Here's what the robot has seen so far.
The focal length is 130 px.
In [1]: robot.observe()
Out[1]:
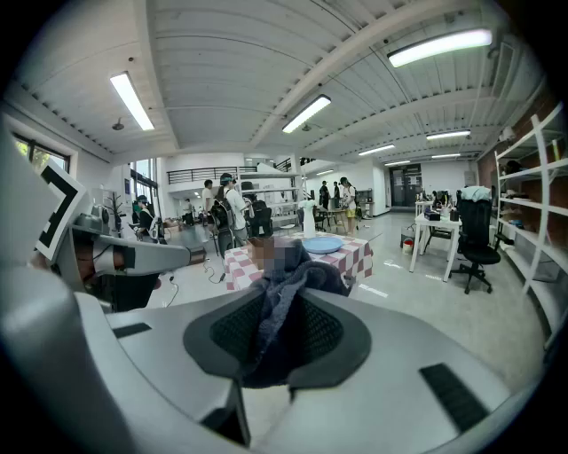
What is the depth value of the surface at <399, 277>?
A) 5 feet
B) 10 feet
A
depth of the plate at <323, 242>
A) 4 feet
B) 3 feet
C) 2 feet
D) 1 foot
B
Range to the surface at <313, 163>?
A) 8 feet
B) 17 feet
B
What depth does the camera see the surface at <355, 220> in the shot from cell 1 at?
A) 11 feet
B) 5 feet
A
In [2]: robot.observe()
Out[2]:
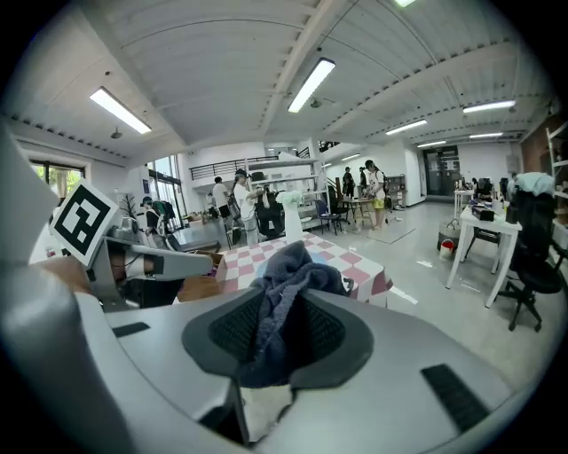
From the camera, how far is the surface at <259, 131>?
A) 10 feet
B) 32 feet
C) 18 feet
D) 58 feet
A
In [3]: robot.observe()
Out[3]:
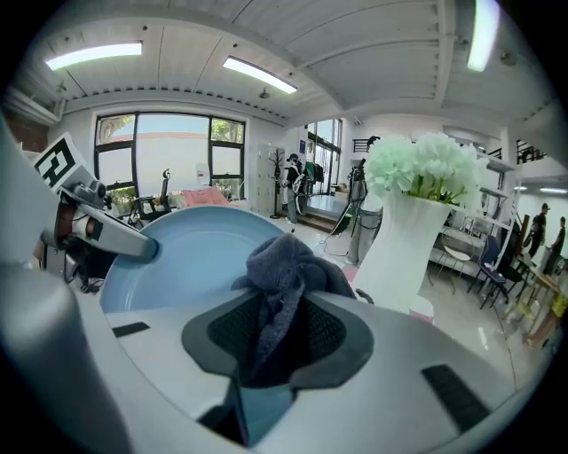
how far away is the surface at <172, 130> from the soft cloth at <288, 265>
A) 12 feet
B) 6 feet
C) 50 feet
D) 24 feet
A
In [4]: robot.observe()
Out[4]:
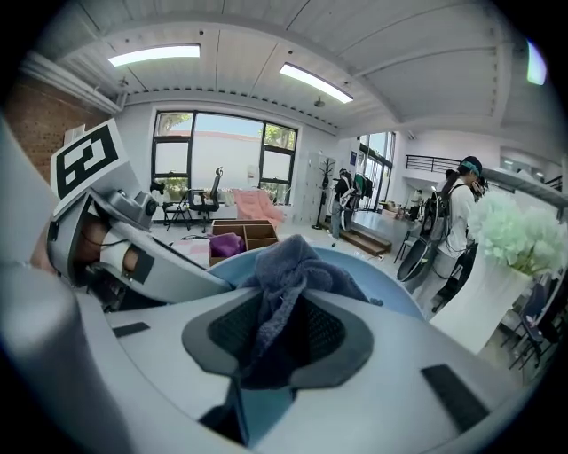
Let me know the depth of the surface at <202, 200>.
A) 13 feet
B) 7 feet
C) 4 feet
B
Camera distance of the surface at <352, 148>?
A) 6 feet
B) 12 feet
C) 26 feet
B
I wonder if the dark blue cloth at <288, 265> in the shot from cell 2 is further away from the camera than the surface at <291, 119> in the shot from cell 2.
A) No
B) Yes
A
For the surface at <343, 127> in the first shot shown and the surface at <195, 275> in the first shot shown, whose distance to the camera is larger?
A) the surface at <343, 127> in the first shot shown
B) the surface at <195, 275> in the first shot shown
A
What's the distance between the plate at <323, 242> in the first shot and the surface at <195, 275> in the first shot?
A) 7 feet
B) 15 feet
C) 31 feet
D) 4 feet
A
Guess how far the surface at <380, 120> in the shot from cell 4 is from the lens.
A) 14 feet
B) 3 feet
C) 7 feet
C
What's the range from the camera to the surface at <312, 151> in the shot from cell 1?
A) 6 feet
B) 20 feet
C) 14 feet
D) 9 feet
C
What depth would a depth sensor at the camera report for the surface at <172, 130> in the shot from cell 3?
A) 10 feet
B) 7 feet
B
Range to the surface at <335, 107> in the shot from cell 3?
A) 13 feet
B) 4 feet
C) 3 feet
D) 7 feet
D
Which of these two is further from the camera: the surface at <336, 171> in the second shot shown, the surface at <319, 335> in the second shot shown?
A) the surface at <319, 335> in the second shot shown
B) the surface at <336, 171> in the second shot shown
B
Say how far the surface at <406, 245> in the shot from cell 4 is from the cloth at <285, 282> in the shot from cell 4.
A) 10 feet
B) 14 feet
A
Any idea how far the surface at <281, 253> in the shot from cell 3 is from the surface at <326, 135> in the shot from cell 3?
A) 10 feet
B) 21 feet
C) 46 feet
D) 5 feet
B
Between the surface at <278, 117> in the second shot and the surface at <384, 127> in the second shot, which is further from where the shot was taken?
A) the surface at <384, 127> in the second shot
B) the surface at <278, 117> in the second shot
A
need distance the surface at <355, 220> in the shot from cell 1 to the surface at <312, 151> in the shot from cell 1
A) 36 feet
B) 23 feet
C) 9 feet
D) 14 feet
C
